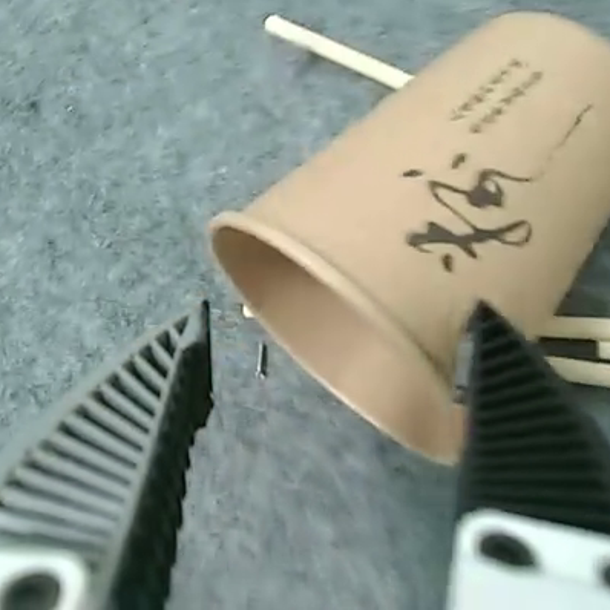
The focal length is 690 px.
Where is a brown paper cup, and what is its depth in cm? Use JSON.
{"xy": [475, 187], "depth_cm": 13.8}
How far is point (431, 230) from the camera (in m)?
0.132
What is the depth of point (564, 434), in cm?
9.3
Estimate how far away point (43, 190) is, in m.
0.238
